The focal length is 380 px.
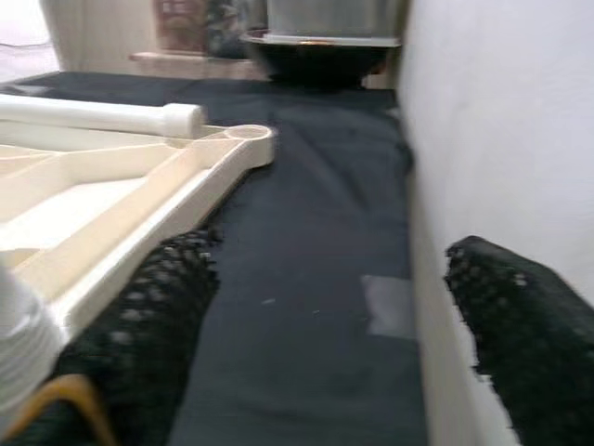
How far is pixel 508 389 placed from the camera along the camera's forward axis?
7.4cm

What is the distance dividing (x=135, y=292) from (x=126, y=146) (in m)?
0.40

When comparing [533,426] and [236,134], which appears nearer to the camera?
[533,426]

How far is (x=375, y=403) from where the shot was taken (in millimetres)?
199

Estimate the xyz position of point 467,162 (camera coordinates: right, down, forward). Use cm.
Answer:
(11.7, -4.1, 26.2)

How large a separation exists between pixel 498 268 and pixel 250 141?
35.9 centimetres

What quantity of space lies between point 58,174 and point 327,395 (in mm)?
338

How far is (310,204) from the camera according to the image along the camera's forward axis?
0.37m

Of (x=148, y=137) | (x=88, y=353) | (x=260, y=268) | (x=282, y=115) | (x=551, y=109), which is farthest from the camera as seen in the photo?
(x=282, y=115)

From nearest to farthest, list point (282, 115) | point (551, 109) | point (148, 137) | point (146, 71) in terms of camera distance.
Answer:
point (551, 109), point (148, 137), point (282, 115), point (146, 71)

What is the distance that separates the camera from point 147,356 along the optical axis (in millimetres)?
63

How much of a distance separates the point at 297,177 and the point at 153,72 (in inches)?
39.81

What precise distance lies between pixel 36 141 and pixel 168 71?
85.6cm

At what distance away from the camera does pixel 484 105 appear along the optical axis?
0.24 metres

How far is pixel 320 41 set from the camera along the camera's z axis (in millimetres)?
740

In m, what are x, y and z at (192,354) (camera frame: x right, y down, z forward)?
(-0.022, 0.028, 0.079)

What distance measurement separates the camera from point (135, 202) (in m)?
0.30

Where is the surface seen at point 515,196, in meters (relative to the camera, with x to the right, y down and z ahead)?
(0.110, -0.012, 0.191)

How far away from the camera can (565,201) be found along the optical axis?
0.15m

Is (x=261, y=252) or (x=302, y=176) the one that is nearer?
(x=261, y=252)

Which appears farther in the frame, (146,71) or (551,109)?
(146,71)

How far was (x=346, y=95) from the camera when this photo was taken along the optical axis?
30.42 inches

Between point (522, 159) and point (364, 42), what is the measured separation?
633mm
